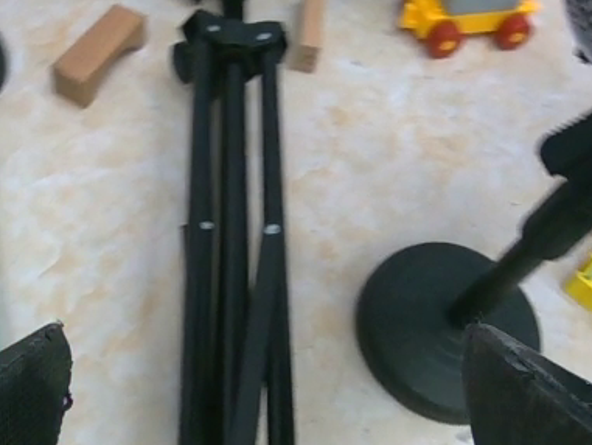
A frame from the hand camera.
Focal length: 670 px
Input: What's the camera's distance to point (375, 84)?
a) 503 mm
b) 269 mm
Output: a)
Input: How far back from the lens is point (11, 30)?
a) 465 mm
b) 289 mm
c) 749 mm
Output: a)
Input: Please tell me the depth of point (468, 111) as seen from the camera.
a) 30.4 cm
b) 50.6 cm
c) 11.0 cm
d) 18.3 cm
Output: b)
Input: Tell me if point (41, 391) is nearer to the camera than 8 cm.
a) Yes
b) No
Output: b)
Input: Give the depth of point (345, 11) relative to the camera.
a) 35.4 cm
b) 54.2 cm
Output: b)
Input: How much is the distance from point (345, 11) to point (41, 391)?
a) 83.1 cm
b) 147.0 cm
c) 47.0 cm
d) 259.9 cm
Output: c)
